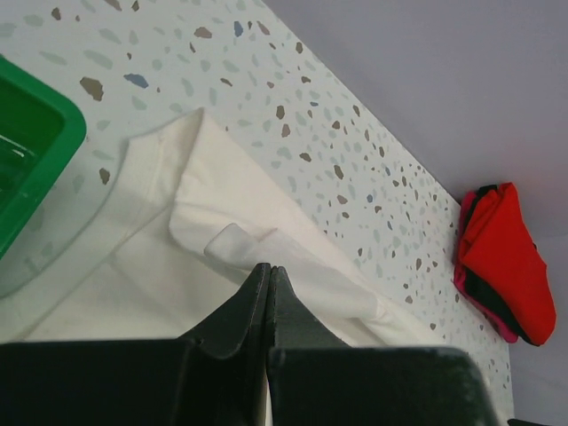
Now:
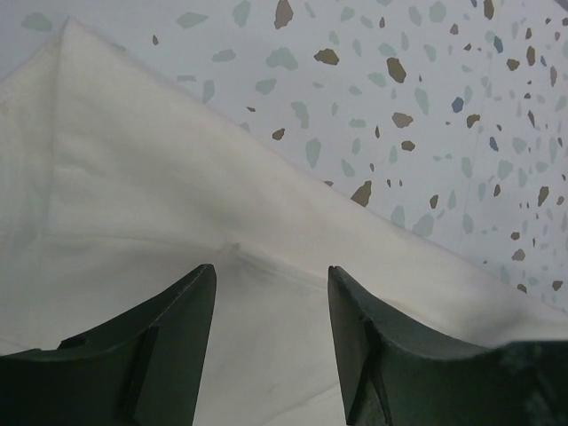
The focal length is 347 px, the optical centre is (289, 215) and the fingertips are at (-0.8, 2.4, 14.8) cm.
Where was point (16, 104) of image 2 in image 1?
[165, 141]
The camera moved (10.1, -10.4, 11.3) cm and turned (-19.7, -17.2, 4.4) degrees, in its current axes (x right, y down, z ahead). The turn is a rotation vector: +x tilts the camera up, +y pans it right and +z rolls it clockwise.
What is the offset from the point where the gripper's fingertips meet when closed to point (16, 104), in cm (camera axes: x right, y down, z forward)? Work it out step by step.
In image 1: (165, 141)
Lens distortion: small
With the camera's turn undone = (165, 141) rotated by (19.7, 17.2, -4.4) degrees = (256, 17)
Parallax in x = 256 - 16 = 240 px
Pixels from centre = 256 - 289 = -33 px
Depth = (focal length * move right - pixels from centre * move ahead) / parallax = (347 * 10.1 - (-33) * 11.3) / 240 = (3504.7 - (-372.9)) / 240 = 3877.6 / 240 = 16.2 cm
Right of the camera ≈ -13.0 cm
Down from the camera ≈ -5.3 cm
From the fingertips = (right, down, depth) - fingertips = (-13.0, -5.3, 16.2) - (-0.8, 2.4, 14.8) = (-12.2, -7.7, 1.4) cm
Is that point where the fingertips would close? no
